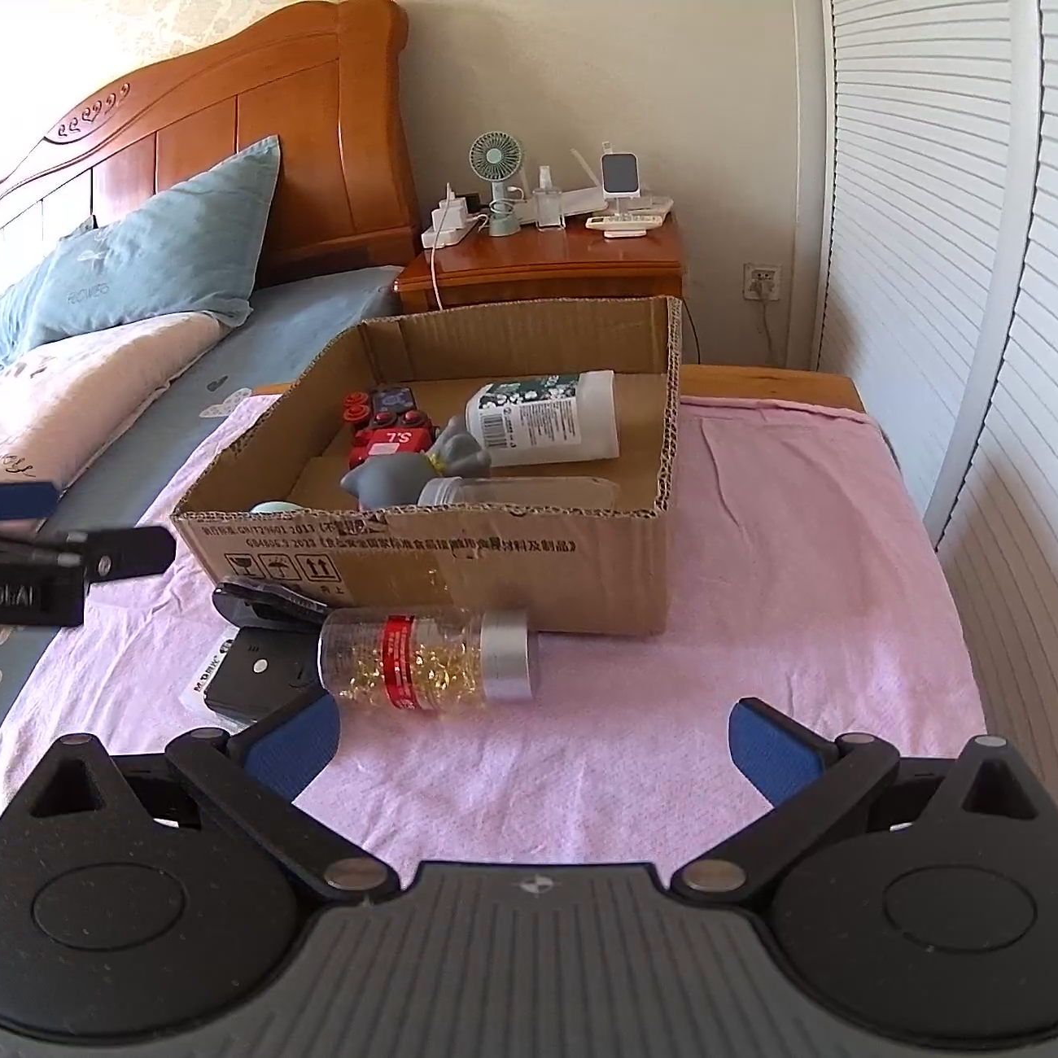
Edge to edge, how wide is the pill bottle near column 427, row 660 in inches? 1.6
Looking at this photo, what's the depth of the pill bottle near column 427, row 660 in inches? 9.6
